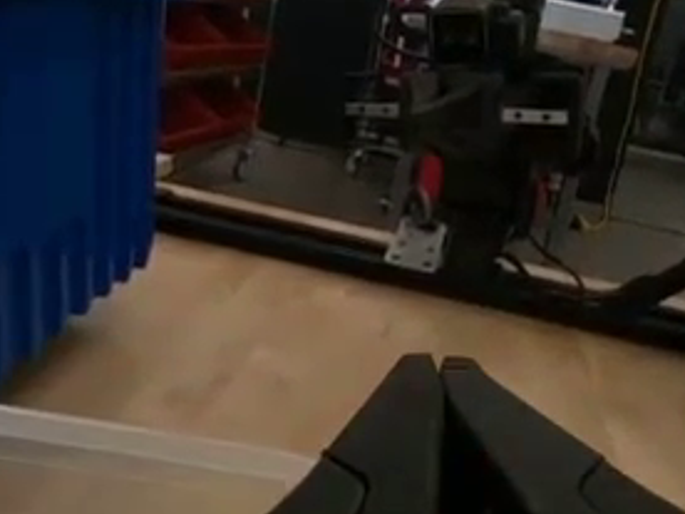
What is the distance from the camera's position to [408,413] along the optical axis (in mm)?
85

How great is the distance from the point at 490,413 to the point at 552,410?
0.512m

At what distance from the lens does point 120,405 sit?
0.471 m

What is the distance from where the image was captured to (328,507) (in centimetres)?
6.5

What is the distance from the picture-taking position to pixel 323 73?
428.8 cm

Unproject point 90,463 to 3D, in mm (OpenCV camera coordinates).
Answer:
(-56, 46, 180)

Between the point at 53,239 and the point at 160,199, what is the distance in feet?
1.404

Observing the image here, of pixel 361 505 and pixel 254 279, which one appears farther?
pixel 254 279

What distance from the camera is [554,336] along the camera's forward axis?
720 millimetres

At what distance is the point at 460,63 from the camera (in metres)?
0.586

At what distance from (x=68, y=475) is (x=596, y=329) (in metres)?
0.648

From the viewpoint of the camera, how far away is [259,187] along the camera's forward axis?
11.478 feet

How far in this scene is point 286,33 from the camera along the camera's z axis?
4261 millimetres

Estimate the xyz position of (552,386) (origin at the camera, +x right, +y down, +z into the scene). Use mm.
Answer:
(160, 99, 608)

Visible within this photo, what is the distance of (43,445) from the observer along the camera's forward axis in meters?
0.179

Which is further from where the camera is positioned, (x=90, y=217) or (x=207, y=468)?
(x=90, y=217)

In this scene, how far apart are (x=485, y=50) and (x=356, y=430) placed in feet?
1.781

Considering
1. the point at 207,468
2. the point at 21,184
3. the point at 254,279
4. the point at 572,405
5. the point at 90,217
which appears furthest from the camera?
the point at 254,279

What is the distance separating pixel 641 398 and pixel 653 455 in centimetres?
9.5

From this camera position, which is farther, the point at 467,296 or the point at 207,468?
the point at 467,296

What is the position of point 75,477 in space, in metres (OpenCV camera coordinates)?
(-0.060, 0.050, 0.182)

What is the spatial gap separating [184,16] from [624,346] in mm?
3021

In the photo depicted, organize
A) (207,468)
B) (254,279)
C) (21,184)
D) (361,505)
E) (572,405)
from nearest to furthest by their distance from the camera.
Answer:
(361,505) → (207,468) → (21,184) → (572,405) → (254,279)
